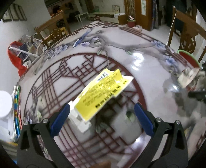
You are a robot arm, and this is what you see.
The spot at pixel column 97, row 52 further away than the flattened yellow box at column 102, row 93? yes
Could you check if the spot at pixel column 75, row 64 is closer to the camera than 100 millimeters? no
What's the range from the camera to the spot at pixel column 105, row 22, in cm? Around 42.3 centimeters.
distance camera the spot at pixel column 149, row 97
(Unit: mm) The spot at pixel column 149, row 97 sits about 149 millimeters away.
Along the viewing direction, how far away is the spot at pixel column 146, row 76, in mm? Its depth is about 177 millimeters.
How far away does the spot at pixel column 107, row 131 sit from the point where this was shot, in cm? 13.3 centimeters from the camera.
